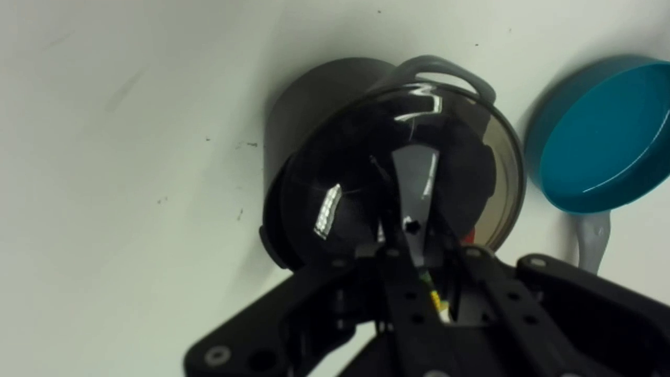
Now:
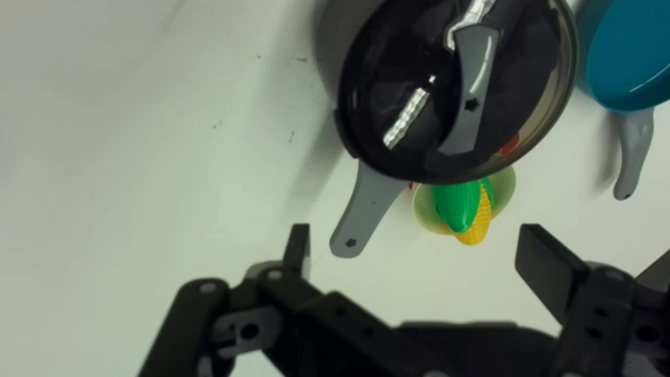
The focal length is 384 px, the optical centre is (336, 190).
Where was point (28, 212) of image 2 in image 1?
out of view
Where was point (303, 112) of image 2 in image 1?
[253, 193]
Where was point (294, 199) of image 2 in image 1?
[246, 275]
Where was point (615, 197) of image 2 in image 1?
hidden
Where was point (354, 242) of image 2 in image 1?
hidden
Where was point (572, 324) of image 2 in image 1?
on the gripper
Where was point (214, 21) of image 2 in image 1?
[162, 105]
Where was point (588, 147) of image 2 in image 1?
[547, 239]
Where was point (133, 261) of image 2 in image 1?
[68, 326]
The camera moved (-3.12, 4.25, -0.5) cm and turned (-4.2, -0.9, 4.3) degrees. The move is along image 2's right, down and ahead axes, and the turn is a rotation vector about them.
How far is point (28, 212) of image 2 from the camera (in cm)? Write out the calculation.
Match in image 1: out of view, so can't triangulate
Depth ≈ 28.2 cm
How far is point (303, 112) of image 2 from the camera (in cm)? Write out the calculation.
Match in image 1: (253, 193)
Lens distortion: small
Corrected for the turn = (253, 193) rotated by (4.2, 0.9, -4.3) degrees = (259, 171)
Parallax in y = 171 - 112 = 59 px
Pixels from centre = 171 - 190 = -19 px
Depth = (focal length * move down - pixels from centre * move ahead) / parallax = (384 * 4.25 - (-19) * (-0.5)) / 59 = (1632 - 9.5) / 59 = 1622.5 / 59 = 27.5 cm
